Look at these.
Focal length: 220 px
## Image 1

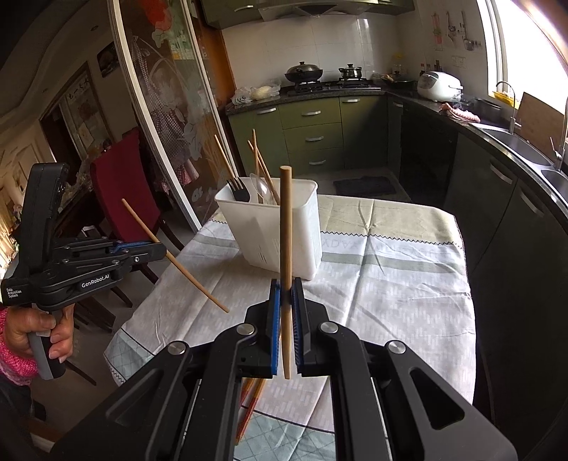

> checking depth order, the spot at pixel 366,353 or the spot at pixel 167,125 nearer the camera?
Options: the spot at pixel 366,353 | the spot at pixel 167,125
the spot at pixel 366,353
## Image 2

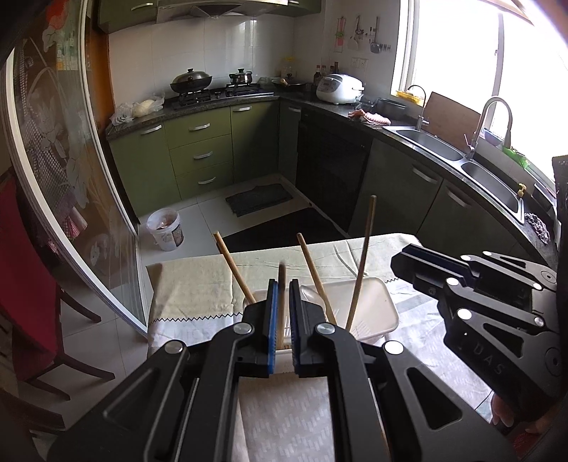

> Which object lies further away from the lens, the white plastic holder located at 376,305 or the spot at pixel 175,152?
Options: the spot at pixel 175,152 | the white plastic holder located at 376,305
the spot at pixel 175,152
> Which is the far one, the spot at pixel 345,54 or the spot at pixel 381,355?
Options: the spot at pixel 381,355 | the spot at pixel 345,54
the spot at pixel 345,54
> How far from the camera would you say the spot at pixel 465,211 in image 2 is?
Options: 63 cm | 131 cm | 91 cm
63 cm
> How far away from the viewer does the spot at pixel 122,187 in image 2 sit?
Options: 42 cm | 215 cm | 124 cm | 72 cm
124 cm
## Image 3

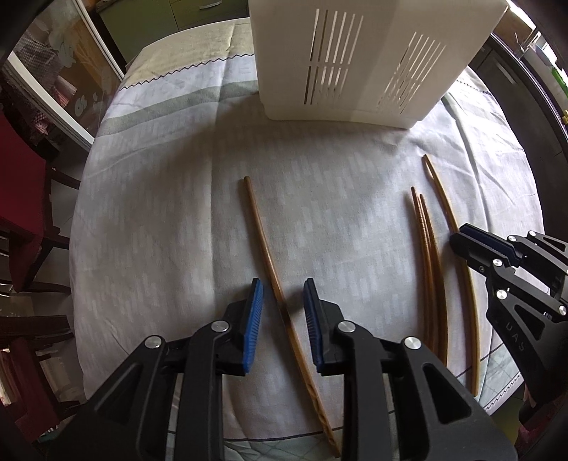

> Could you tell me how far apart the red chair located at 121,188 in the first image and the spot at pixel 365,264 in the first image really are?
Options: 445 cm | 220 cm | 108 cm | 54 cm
108 cm
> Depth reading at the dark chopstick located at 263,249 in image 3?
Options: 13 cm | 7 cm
13 cm
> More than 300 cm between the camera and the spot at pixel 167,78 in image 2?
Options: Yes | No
No
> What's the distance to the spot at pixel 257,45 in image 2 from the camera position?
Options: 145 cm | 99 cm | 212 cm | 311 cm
145 cm
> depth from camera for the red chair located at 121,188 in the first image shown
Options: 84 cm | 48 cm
84 cm
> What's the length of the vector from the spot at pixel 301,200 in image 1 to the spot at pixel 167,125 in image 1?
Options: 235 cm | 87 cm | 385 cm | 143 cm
87 cm
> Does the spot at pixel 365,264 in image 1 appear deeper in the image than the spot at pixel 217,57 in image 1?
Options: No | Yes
No
